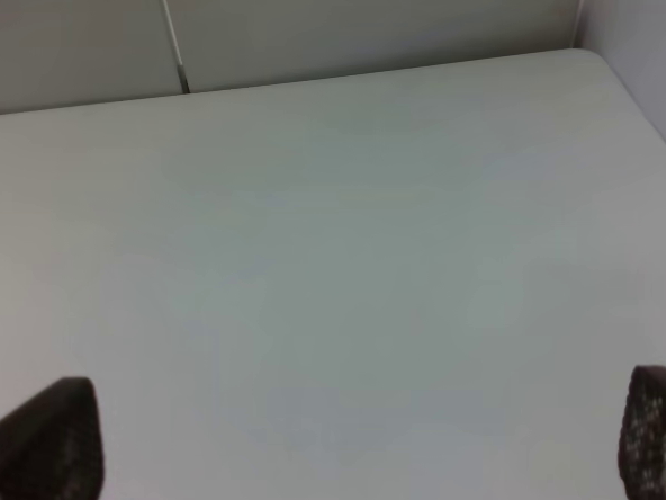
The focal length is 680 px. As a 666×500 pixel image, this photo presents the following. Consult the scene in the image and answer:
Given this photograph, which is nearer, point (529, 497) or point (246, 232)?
point (529, 497)

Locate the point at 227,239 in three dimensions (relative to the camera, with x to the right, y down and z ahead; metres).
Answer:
(-0.081, -0.008, 0.528)

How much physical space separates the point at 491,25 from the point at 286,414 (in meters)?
0.48

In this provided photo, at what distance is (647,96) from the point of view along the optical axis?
23.77 inches

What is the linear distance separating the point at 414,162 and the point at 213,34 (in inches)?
10.21

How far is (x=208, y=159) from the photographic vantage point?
59.5 cm

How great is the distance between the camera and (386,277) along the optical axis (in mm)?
494

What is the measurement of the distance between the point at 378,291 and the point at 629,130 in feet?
0.92

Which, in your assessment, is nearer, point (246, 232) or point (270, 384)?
point (270, 384)

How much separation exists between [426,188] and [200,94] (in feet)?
0.85

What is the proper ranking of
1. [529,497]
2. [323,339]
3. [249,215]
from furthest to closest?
[249,215] → [323,339] → [529,497]

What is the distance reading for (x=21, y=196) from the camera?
0.57 m

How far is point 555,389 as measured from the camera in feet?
1.40

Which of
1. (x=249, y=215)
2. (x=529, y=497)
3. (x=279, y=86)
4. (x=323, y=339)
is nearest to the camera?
(x=529, y=497)

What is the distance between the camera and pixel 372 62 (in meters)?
0.72

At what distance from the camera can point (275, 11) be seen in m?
0.68

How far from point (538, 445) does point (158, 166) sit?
379 millimetres

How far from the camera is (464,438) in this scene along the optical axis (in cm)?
40.7

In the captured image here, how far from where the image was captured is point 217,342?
462mm

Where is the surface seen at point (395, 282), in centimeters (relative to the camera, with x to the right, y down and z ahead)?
(4.5, 2.3, 49.0)

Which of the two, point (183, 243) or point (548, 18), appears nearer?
point (183, 243)

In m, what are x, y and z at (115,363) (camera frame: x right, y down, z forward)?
(-0.143, 0.074, 0.455)

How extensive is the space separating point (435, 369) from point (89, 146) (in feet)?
1.22
